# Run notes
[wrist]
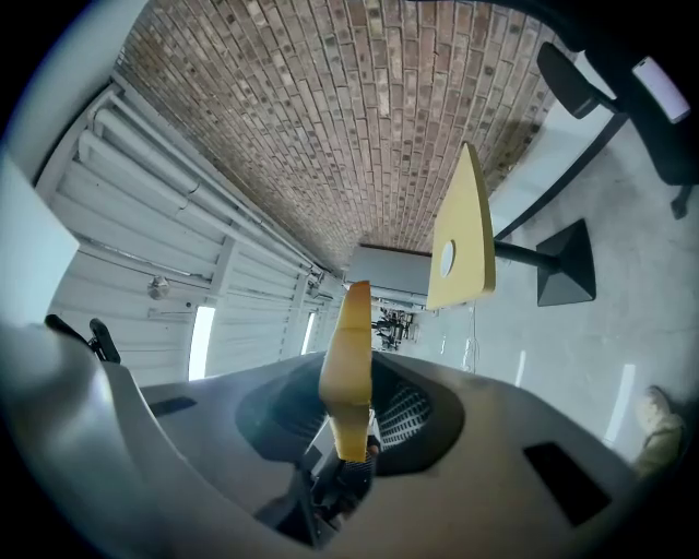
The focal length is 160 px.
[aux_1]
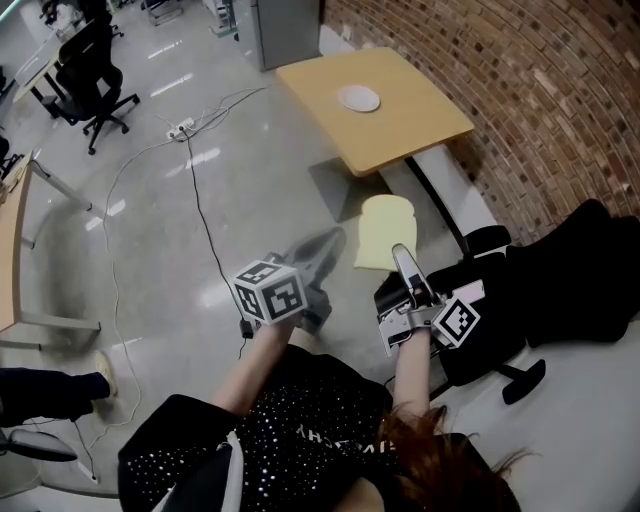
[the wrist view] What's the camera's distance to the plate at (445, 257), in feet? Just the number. 2
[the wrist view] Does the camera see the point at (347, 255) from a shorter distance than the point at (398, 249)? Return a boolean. false
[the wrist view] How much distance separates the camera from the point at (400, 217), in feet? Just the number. 5
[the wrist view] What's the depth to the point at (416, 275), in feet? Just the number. 7
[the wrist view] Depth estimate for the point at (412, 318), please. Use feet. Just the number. 16
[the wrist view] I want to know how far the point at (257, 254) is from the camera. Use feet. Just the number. 8
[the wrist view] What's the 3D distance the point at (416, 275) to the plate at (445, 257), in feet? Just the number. 5
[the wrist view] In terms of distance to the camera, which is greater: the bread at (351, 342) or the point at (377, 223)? point at (377, 223)
